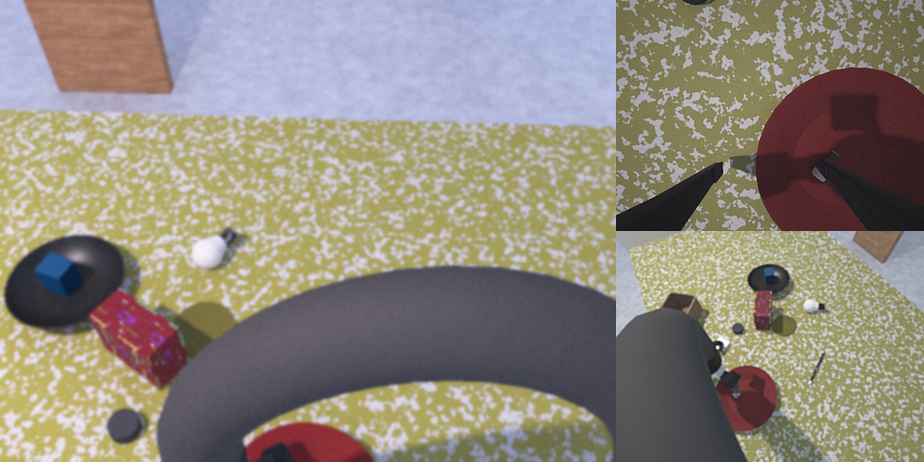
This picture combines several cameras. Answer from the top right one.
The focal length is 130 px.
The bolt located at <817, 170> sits 13.7 cm from the camera.
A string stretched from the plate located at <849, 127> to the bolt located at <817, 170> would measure 6.0 cm.
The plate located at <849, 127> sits 14.6 cm from the camera.
